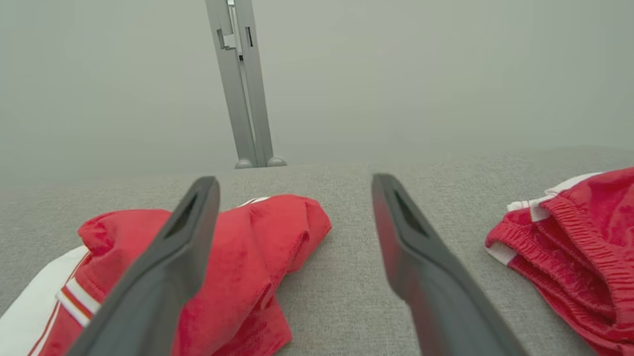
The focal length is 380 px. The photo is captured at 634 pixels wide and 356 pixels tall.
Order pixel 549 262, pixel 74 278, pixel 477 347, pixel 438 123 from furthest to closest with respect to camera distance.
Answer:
pixel 438 123 > pixel 549 262 > pixel 74 278 > pixel 477 347

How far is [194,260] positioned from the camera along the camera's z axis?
3.37 inches

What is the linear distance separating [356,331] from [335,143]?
54.6cm

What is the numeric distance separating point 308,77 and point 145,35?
311mm

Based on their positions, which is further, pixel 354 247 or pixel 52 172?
pixel 52 172

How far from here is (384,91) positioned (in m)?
0.714

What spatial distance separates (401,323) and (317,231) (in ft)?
0.285

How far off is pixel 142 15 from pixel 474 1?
571 millimetres

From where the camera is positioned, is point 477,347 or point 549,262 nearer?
point 477,347

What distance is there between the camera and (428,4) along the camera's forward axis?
0.638m

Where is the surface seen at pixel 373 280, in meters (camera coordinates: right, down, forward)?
(0.040, 0.073, 0.283)

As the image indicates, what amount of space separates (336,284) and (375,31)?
1.674 ft

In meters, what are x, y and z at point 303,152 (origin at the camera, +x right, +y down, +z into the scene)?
(-0.030, -0.052, 0.778)

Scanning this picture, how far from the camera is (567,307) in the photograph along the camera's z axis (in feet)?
0.817

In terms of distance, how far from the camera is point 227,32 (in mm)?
662

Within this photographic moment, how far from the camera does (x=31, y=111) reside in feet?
2.409

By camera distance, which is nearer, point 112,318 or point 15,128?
point 112,318

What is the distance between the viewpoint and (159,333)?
0.069m

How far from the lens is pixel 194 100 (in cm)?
72.2

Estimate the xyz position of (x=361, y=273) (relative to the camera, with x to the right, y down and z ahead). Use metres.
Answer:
(0.032, 0.070, 0.289)

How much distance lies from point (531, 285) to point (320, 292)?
0.464 feet

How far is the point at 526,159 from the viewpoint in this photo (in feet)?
1.474

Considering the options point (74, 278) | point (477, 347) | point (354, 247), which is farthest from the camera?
point (354, 247)
